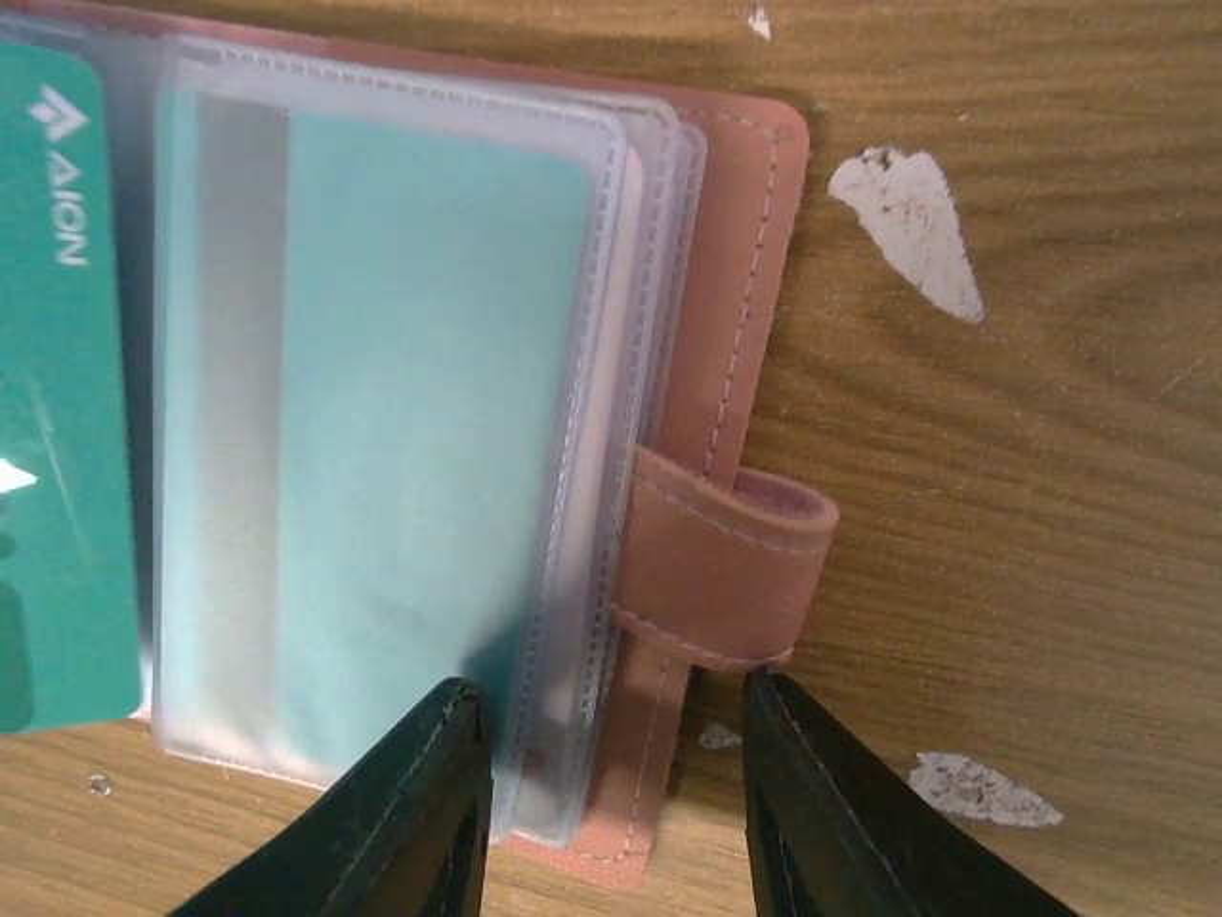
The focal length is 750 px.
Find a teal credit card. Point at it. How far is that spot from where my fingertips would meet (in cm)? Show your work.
Where the fingertips would meet: pixel (617, 718), depth ≈ 9.6 cm
Teal credit card: pixel (69, 629), depth ≈ 9.6 cm
Forward = object depth − fingertip depth = 9.6 − 9.6 = 0.0 cm
Right of the fingertips ≈ -7.1 cm
Down from the fingertips ≈ -1.1 cm
Straight-line distance = √(forward² + right² + down²) = √(0.0² + (-7.1)² + (-1.1)²) = 7.2 cm
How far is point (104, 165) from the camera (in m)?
0.084
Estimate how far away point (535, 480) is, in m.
0.085
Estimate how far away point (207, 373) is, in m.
0.091
